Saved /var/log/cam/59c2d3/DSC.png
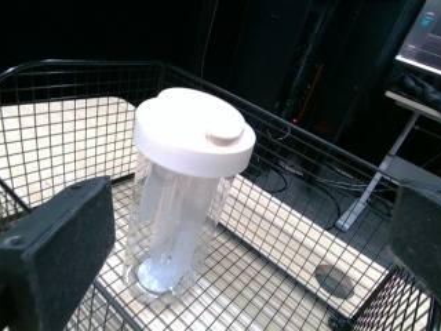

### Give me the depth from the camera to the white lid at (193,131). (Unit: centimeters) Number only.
18

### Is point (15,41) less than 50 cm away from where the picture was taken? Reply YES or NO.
NO

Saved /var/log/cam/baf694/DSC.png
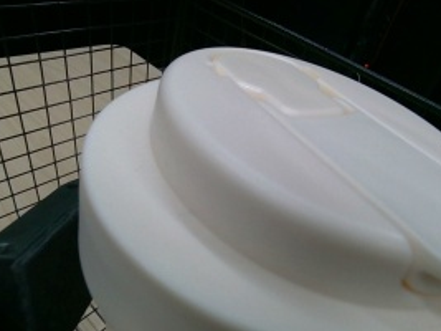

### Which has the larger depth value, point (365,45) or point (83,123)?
point (365,45)

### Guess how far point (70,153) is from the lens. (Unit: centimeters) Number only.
33

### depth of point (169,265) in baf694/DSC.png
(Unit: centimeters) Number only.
5

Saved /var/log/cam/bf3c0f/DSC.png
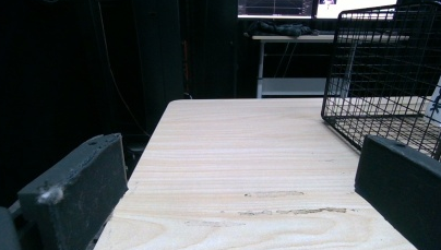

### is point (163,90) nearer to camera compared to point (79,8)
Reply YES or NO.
NO

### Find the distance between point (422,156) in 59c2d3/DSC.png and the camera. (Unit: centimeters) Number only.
161

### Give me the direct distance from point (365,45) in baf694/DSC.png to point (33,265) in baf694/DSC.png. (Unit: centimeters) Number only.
164

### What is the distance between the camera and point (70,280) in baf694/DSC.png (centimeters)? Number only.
7

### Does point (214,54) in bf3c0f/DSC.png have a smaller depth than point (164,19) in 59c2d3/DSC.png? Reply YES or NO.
NO

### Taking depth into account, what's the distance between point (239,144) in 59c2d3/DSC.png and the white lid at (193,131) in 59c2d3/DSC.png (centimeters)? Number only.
3

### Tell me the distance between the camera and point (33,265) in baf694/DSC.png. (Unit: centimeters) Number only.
6

